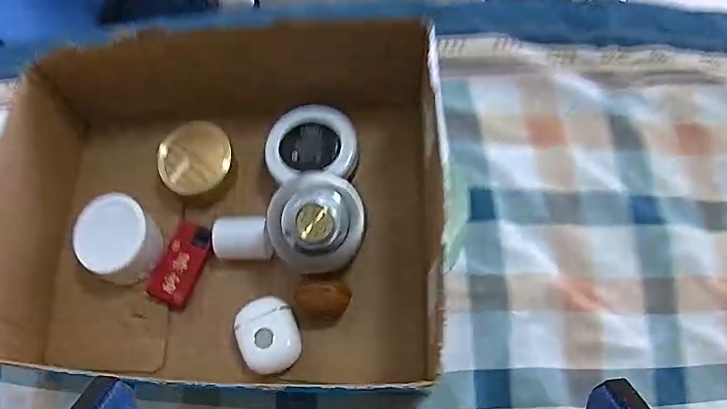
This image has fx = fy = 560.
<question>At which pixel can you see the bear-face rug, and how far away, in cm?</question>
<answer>I can't spot any bear-face rug.</answer>
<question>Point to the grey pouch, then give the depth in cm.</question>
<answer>This image doesn't seem to have a grey pouch in it.</answer>
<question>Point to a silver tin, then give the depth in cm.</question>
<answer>[317, 224], 37.7 cm</answer>
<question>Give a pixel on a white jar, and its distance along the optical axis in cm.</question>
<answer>[108, 234], 41.2 cm</answer>
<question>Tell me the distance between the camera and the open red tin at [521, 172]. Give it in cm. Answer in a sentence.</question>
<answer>I can't find the open red tin in this picture.</answer>
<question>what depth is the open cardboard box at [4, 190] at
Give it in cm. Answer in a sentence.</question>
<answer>The distance between the lens and the open cardboard box at [4, 190] is 38.0 cm.</answer>
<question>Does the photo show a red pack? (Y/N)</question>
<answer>Y</answer>
